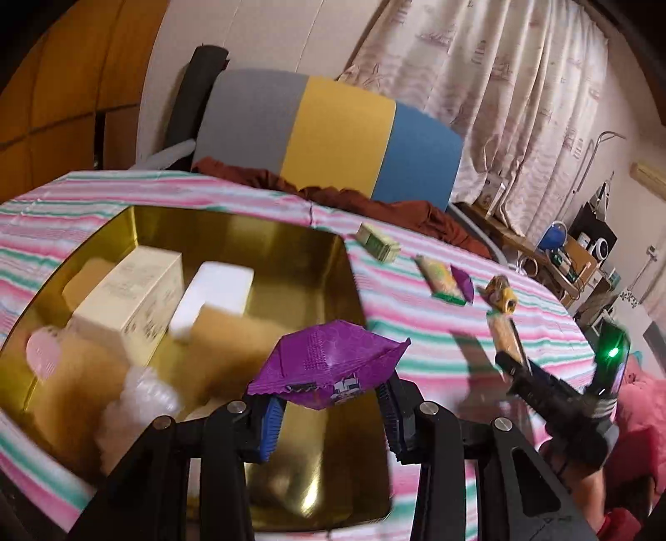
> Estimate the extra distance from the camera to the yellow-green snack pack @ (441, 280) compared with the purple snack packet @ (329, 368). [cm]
27.8 cm
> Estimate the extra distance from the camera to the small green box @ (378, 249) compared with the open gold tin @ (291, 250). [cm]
7.9 cm
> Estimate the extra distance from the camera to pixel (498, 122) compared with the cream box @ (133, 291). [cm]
71.6 cm
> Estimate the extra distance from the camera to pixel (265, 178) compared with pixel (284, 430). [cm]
39.3 cm
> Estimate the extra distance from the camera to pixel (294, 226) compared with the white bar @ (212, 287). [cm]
6.2 cm
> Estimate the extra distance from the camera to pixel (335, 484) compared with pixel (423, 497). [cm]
9.3 cm
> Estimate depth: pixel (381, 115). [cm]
83.4 cm
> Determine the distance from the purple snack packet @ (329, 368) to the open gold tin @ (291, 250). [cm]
22.5 cm
